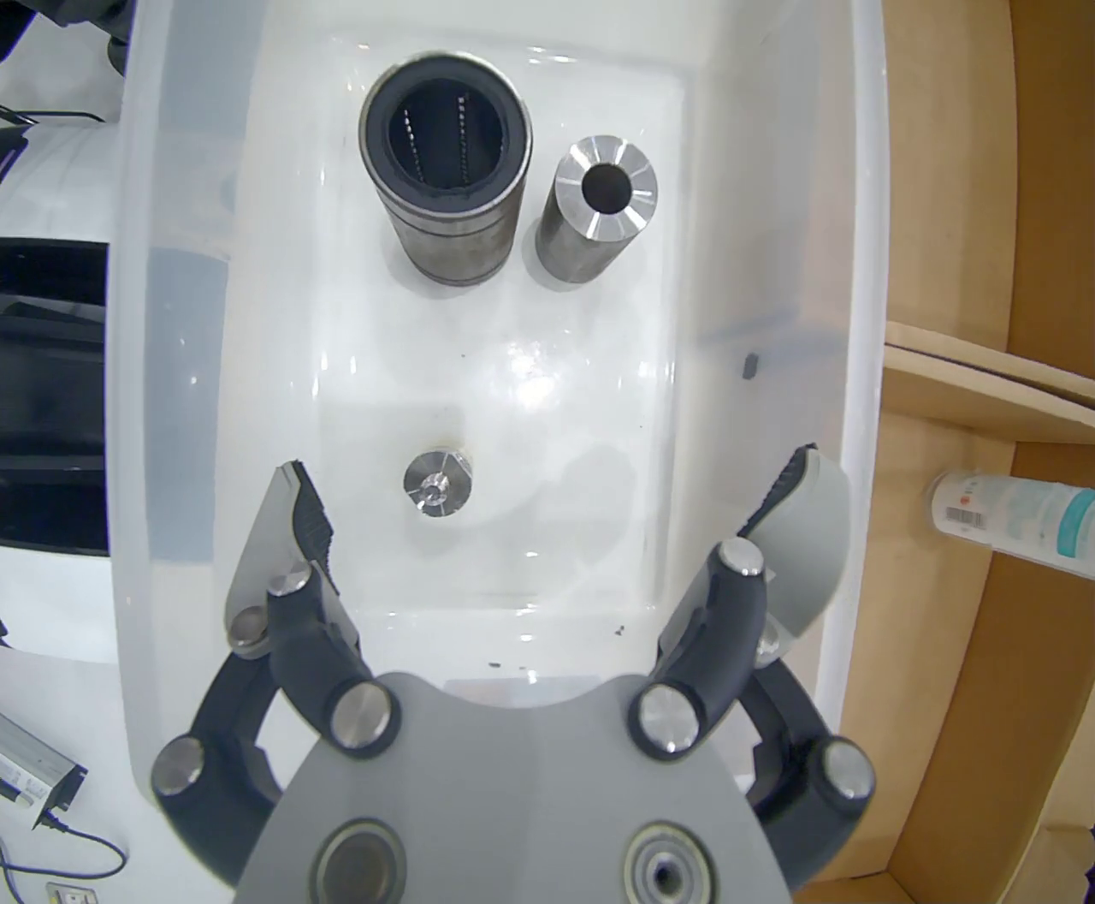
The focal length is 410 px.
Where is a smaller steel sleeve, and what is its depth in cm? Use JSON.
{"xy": [593, 211], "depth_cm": 14.3}
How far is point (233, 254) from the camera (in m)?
0.177
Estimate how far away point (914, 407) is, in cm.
19.3
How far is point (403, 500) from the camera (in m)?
0.197
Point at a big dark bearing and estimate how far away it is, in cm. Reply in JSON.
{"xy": [444, 196], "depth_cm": 12.1}
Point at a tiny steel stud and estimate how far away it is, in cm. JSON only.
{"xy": [436, 484], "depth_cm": 15.4}
